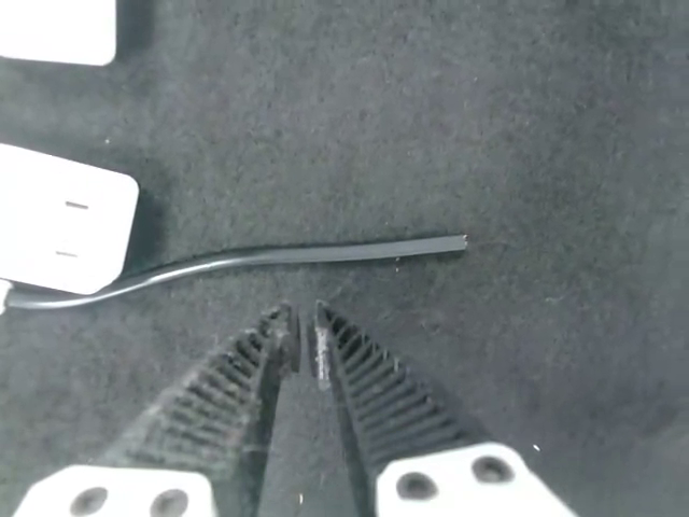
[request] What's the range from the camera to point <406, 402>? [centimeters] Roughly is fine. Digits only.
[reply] 9
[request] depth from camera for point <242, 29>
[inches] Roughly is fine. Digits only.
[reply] 5
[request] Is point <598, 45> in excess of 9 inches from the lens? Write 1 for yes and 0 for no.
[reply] 0
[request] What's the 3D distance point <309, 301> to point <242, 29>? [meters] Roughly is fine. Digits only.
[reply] 0.08
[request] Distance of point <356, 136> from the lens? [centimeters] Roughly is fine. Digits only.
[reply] 14
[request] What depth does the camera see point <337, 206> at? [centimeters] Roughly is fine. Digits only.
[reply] 14
